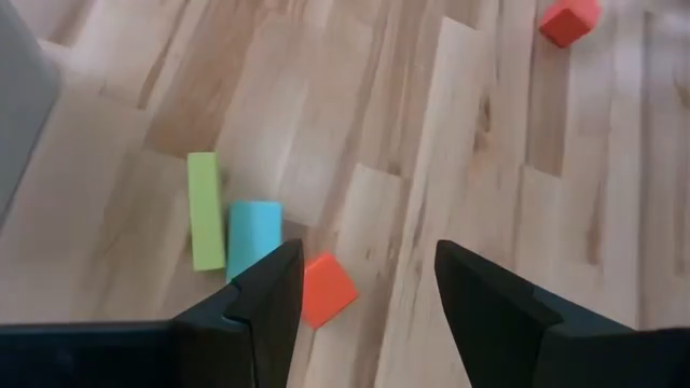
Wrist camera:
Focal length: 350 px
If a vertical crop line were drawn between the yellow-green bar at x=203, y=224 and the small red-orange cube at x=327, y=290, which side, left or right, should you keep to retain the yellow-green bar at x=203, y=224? left
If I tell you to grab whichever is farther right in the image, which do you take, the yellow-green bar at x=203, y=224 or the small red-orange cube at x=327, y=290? the small red-orange cube
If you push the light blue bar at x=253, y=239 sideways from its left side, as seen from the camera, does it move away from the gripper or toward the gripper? toward the gripper
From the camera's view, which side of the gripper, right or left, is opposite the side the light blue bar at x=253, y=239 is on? right
